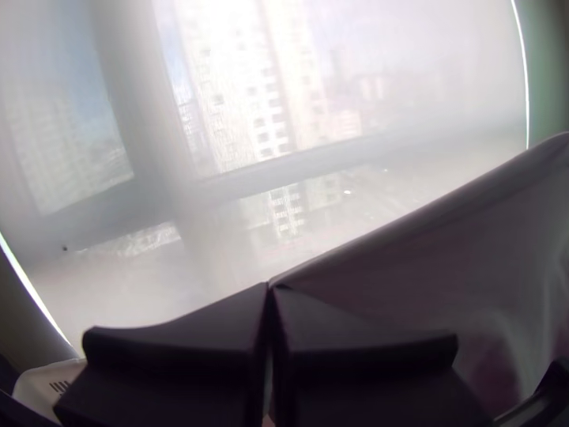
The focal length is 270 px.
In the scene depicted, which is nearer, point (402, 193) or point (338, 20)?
point (338, 20)

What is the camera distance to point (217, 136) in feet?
1.784

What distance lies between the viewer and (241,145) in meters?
0.567

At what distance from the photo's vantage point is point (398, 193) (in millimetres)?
723

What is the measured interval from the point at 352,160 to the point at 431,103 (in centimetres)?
29.3

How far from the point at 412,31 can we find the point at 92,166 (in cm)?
83.5

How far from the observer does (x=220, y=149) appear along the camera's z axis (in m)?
0.558

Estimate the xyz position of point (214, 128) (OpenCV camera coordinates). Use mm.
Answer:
(-144, -178, 535)

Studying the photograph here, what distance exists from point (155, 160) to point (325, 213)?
16.88 inches

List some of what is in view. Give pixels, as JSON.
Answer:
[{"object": "t-shirt", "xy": [461, 269]}]

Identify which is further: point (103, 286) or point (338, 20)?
point (103, 286)

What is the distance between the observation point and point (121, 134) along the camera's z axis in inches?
19.03

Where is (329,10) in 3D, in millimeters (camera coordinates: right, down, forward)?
(105, -442, 470)

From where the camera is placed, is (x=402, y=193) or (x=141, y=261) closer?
(x=141, y=261)

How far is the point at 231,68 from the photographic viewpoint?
489 millimetres

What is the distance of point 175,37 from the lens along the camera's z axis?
42.9 centimetres

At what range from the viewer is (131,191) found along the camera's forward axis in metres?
0.539

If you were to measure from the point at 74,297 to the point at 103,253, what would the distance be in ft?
0.715
